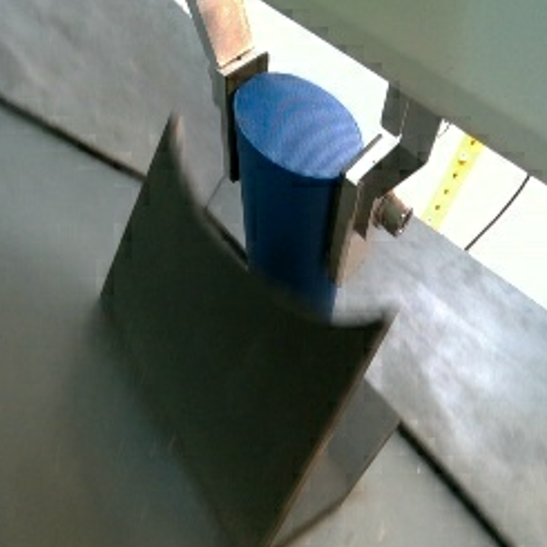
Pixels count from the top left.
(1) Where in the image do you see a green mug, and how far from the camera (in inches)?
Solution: not in the image
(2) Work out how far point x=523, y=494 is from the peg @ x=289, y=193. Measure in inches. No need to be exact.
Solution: 11
